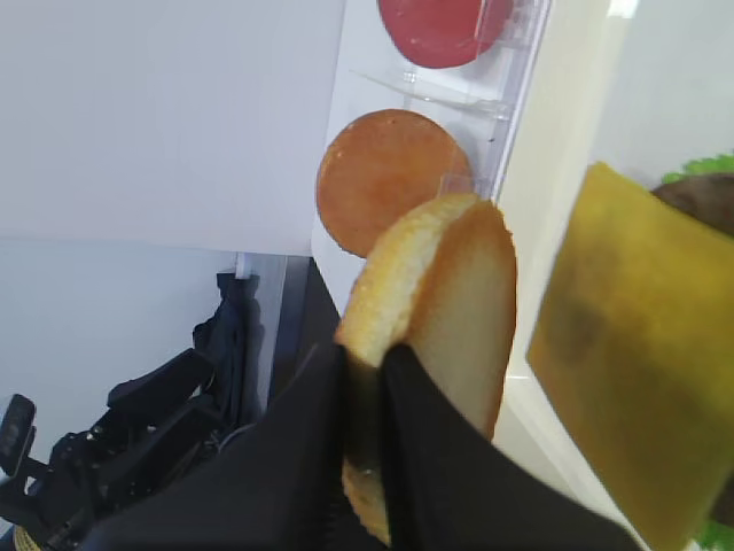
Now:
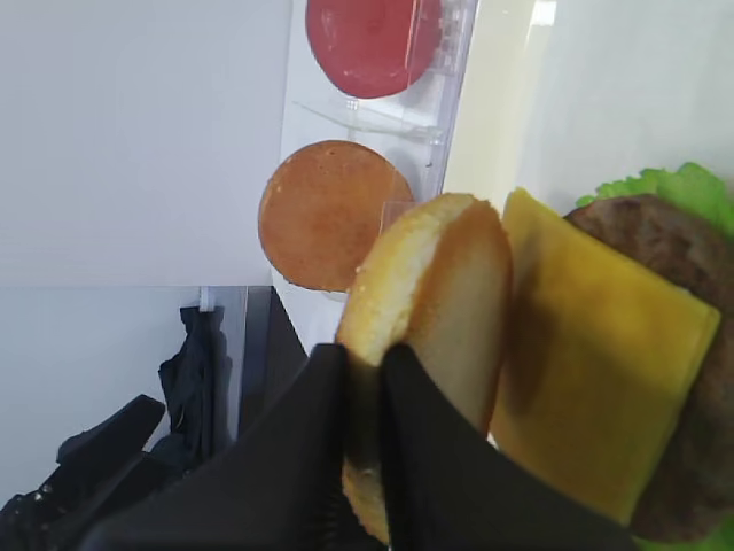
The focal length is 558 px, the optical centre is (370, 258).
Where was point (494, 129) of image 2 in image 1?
[568, 103]
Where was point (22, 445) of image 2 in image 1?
[60, 395]
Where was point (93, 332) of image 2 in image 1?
[132, 291]
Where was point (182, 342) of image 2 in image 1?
[217, 307]
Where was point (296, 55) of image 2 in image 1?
[350, 25]
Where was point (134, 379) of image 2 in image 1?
[174, 337]
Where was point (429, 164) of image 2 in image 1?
[491, 139]
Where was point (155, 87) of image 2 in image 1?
[209, 52]
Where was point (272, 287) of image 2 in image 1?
[311, 258]
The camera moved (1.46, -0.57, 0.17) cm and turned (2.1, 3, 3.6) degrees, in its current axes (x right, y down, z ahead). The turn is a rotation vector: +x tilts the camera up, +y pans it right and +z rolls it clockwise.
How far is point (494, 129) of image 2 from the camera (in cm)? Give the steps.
Same point in image 1: (568, 103)
Lens distortion: small
Without the rotation = (568, 103) rotated by (-2.1, -3, -3.6) degrees = (525, 116)
Shift in x = 525 − 494 = 31 px
Pixels from centre = 525 − 370 = 155 px
Depth = (focal length × move right − pixels from centre × move ahead) ÷ shift = (558 × 1.46 − 155 × 0.17) ÷ 31 = (814.68 − 26.35) ÷ 31 = 788.33 ÷ 31 = 25.4 cm
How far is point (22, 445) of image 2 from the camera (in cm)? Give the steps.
Same point in image 1: (60, 395)
Lens distortion: small
Without the rotation = (60, 395) rotated by (-2.1, -3, -3.6) degrees = (27, 443)
Shift in x = 27 − 22 = 5 px, too small to triangulate
Estimated depth ≈ 140.8 cm
